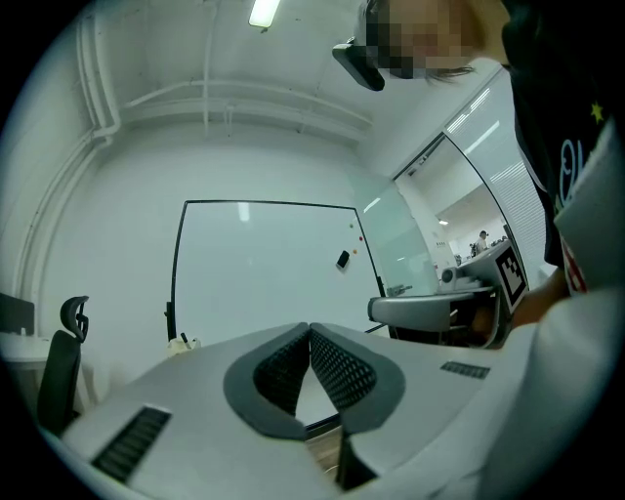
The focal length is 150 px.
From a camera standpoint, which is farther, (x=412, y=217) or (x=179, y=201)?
(x=412, y=217)

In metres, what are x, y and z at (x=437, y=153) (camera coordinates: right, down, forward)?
(2.758, -2.142, 2.332)

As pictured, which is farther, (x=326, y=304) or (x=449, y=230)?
(x=449, y=230)

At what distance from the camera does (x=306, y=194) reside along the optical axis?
1373 mm

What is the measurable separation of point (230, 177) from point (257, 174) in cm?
24.7

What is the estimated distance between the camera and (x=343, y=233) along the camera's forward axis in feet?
2.95

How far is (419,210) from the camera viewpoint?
6.988ft

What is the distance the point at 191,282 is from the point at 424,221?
281.9cm

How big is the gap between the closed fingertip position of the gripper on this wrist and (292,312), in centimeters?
57.9

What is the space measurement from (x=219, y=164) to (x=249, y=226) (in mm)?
1002

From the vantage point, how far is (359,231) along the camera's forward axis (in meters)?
0.95

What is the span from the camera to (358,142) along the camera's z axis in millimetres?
2128

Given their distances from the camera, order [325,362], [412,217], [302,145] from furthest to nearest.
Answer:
1. [302,145]
2. [412,217]
3. [325,362]

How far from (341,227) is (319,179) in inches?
36.04

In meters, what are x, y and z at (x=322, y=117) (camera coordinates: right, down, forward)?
(0.124, -1.824, 1.619)

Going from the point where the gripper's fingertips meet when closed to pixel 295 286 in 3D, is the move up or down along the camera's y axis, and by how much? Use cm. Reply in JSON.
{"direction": "down", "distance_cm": 12.1}

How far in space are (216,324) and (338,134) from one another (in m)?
2.77

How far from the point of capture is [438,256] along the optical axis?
174.6 cm

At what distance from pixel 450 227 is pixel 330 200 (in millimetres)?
3129

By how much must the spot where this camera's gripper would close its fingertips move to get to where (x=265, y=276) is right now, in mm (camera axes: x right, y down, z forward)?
(-231, 70, 541)

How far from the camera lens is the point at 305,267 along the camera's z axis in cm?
73.5

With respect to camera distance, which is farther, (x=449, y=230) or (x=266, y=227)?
(x=449, y=230)

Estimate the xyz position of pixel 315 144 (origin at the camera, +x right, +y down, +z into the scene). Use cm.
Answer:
(3.2, -154.2, 186.7)

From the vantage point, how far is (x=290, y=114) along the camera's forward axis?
4.839 feet

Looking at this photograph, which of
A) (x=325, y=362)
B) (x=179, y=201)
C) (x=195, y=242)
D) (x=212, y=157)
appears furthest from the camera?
(x=212, y=157)

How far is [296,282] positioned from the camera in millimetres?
689

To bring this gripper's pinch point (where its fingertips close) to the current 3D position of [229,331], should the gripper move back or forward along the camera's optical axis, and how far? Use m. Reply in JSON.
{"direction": "forward", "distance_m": 0.404}
